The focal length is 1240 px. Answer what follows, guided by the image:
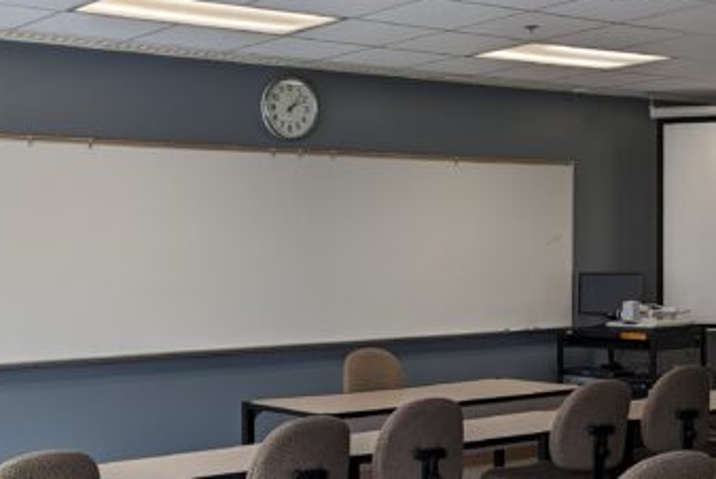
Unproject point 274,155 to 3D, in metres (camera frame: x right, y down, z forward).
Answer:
(-0.50, -0.49, 7.50)

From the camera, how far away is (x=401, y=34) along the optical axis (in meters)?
6.52

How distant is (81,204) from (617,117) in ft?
14.1

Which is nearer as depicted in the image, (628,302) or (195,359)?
(195,359)

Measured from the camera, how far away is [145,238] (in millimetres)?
6992

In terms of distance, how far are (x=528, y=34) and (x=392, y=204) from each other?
5.89 feet

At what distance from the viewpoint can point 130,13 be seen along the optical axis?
5.98 metres

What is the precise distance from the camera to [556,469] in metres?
5.27

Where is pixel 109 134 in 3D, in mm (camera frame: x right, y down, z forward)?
(-1356, -566, 6895)

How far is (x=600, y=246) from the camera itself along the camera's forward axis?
30.1ft

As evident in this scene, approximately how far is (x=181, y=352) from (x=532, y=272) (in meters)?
2.78

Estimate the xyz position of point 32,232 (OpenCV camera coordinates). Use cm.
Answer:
(-171, -3, 661)

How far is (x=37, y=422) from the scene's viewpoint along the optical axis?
665cm

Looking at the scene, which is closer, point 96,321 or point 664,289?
point 96,321

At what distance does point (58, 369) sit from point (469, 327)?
2.90 m

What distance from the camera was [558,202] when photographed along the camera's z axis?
8851 mm

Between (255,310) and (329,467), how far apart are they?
11.1 feet

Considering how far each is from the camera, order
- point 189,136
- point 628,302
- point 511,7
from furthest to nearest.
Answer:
point 628,302
point 189,136
point 511,7

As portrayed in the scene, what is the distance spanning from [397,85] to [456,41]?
1.39 m

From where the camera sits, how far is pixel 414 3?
573 centimetres

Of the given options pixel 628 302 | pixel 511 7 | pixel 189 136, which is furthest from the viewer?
pixel 628 302

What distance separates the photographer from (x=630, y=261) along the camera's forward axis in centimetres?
938
